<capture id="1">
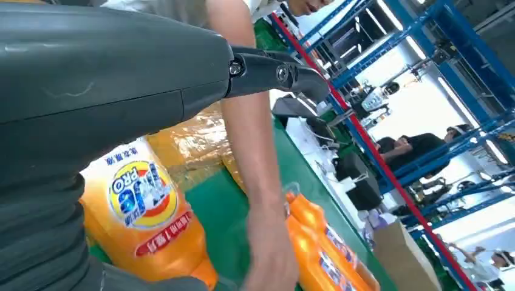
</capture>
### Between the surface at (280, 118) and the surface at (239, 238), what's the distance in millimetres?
626

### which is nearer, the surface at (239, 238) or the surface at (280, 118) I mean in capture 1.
surface at (239, 238)

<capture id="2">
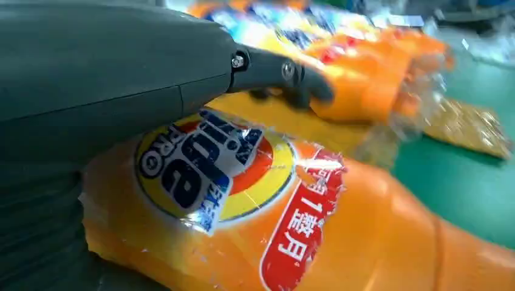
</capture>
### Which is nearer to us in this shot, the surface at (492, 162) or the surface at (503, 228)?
surface at (503, 228)

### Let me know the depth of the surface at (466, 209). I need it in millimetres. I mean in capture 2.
190

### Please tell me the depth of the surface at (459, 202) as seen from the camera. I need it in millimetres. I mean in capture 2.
195

